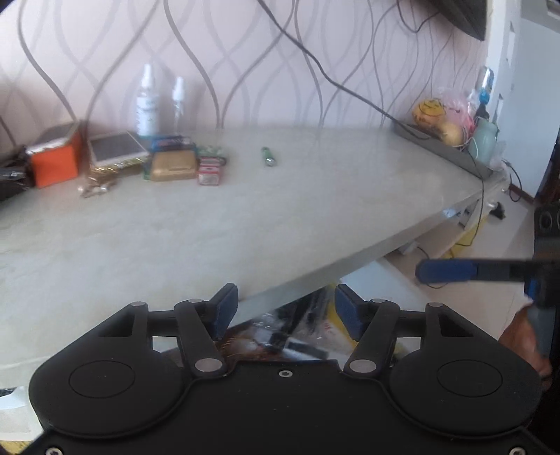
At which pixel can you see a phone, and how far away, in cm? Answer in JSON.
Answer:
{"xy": [117, 149], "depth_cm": 28.8}

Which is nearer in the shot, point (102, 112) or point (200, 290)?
point (200, 290)

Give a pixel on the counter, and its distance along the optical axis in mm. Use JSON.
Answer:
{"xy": [245, 217], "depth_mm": 243}

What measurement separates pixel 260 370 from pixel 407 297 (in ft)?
0.866

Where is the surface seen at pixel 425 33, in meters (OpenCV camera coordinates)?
(0.470, -0.639, 0.593)

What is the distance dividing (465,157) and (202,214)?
666 millimetres

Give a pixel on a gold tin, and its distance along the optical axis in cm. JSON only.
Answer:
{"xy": [173, 166], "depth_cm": 28.0}

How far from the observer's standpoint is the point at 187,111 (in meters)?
0.413

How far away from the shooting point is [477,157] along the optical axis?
1.781 ft

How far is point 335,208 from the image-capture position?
28.4cm

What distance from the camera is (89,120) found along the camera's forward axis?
12.40 inches

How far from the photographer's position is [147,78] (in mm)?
305

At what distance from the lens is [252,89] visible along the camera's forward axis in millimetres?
460

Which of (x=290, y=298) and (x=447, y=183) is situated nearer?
(x=290, y=298)

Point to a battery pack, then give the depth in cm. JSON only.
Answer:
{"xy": [210, 151], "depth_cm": 33.4}

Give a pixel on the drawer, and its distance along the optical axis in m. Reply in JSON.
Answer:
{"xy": [301, 336], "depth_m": 0.281}

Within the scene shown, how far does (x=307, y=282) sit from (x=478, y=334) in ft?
0.481

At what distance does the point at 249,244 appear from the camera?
0.213 m

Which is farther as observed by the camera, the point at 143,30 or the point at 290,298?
the point at 143,30

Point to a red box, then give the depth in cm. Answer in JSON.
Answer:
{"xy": [209, 170], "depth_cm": 28.0}

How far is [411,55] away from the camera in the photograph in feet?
2.044

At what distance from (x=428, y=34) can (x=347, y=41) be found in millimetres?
418

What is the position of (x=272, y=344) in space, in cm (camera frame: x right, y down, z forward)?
(-1.3, 13.0, 26.3)
